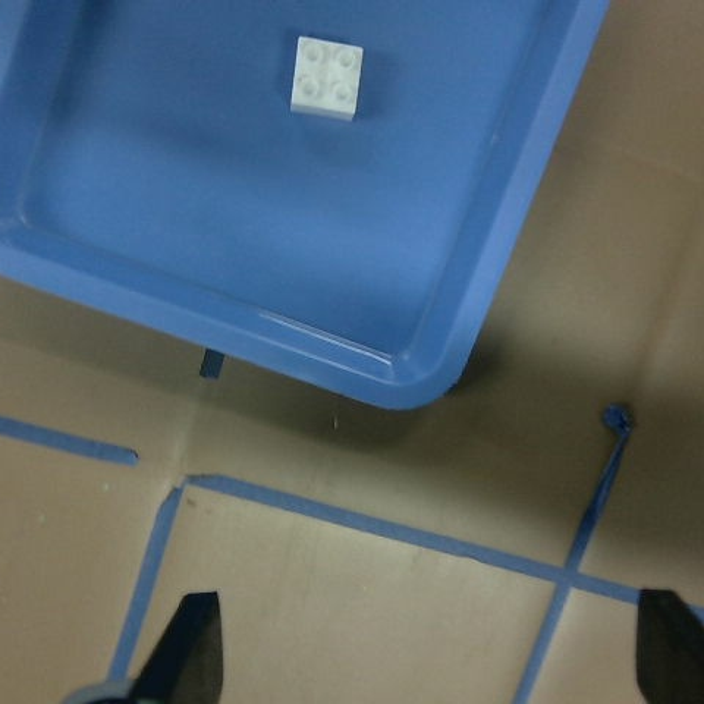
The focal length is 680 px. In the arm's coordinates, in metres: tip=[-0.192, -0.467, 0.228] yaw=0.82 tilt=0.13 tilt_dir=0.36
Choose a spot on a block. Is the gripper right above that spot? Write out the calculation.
Block: at (327, 66)
Spot straight below the gripper: (352, 386)
Offset right in the picture ≈ -0.011 m
Offset up in the picture ≈ 0.172 m
Picture right, in the arm's axes = (cos(yaw), sin(yaw)) = (cos(0.82), sin(0.82)) = (0.682, 0.731)
Picture up, in the arm's axes = (-sin(yaw), cos(yaw)) = (-0.731, 0.682)
Move = offset right · picture right + offset up · picture up = -0.011 · (0.682, 0.731) + 0.172 · (-0.731, 0.682) = (-0.133, 0.109) m
New position = tip + move = (-0.192, -0.467) + (-0.133, 0.109) = (-0.325, -0.358) m
Length of the move = √((-0.133)² + 0.109²) = 0.172 m
Lined up (within 0.02 m)? 0.172 ≥ 0.02, so no
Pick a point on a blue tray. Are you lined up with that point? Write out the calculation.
Blue tray: at (135, 172)
Spot straight below the gripper: (352, 386)
Offset right in the picture ≈ -0.113 m
Offset up in the picture ≈ 0.121 m
Picture right, in the arm's axes = (cos(yaw), sin(yaw)) = (cos(0.82), sin(0.82)) = (0.682, 0.731)
Picture up, in the arm's axes = (-sin(yaw), cos(yaw)) = (-0.731, 0.682)
Move = offset right · picture right + offset up · picture up = -0.113 · (0.682, 0.731) + 0.121 · (-0.731, 0.682) = (-0.166, 0.000) m
New position = tip + move = (-0.192, -0.467) + (-0.166, 0.000) = (-0.358, -0.467) m
Length of the move = √((-0.166)² + 0.000²) = 0.166 m
Lined up (within 0.02 m)? 0.166 ≥ 0.02, so no
